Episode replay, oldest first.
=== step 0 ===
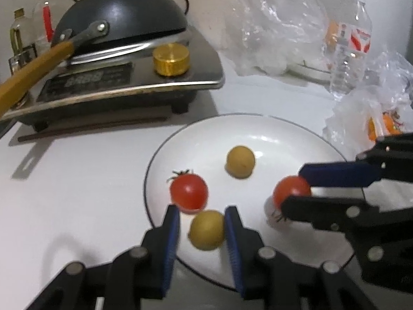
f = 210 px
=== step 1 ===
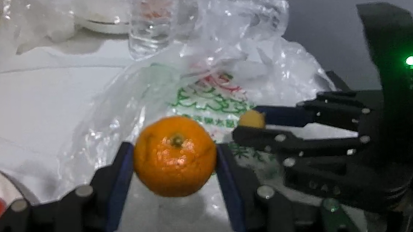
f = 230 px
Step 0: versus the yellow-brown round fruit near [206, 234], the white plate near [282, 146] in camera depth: farther
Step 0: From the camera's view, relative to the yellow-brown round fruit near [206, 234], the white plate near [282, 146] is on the right.
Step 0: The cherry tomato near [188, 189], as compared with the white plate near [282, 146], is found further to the left in the image.
